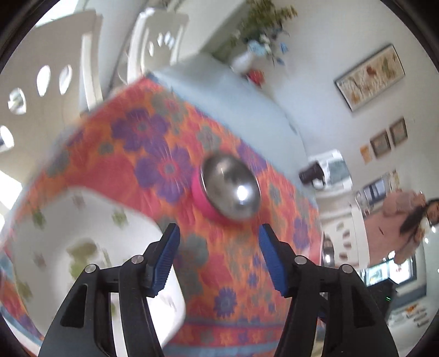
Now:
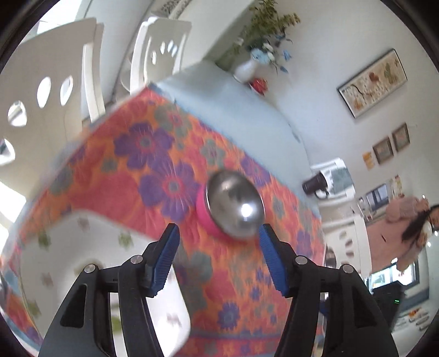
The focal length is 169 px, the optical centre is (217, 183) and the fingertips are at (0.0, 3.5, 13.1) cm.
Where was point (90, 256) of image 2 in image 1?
[85, 234]
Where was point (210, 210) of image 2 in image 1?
[206, 192]
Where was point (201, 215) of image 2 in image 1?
[196, 198]
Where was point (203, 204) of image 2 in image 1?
[199, 187]
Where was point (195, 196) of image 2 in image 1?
[191, 179]
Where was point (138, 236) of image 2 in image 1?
[134, 213]
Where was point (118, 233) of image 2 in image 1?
[112, 211]
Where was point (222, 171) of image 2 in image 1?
[218, 155]
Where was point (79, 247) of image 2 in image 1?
[74, 225]
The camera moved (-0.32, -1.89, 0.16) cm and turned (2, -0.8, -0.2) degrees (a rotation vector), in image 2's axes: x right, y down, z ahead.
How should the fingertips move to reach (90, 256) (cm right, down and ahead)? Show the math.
Match in image 1: (85, 234)
Lens distortion: too large to triangulate
Estimated depth ≈ 14.0 cm
Right of the camera ≈ -14.6 cm
Down from the camera ≈ 8.4 cm
Offset = (right, down, depth) - fingertips = (-14.6, 8.4, 14.0) - (0.0, 3.5, 13.1) = (-14.6, 4.9, 0.9) cm
Would closing now pinch that exact spot? no
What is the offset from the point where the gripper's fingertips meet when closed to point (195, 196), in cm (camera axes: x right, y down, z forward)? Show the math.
Match in image 1: (191, 179)
Lens distortion: small
Corrected for the turn = (191, 179) rotated by (-2, 0.8, 0.2) degrees = (193, 185)
Parallax in y = 185 - 196 = -11 px
Pixels from centre = 185 - 183 = 2 px
Depth = (focal length × move down - pixels from centre × move ahead) / parallax = (169 × (-1.89) - 2 × 0.16) / (-11) = (-319.41 - 0.32) / (-11) = -319.73 / (-11) = 29.1 cm
Right of the camera = (x - centre x) × depth / focal length = (195 - 217) × 29.1 / 169 = -3.8 cm
Down from the camera = (y - centre y) × depth / focal length = (196 - 183) × 29.1 / 169 = 2.2 cm
Offset = (right, down, depth) - fingertips = (-3.8, 2.2, 29.1) - (0.0, 3.5, 13.1) = (-3.8, -1.3, 16.0) cm
Would closing now pinch that exact spot? no
